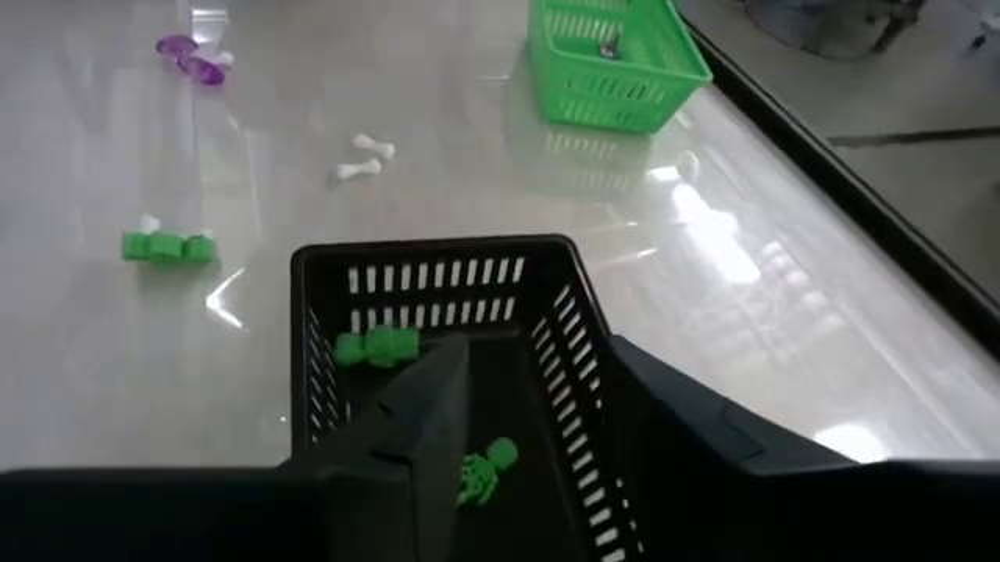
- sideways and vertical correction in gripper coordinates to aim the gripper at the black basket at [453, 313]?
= left: 30 millimetres / down: 39 millimetres
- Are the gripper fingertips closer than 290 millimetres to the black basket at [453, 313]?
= yes
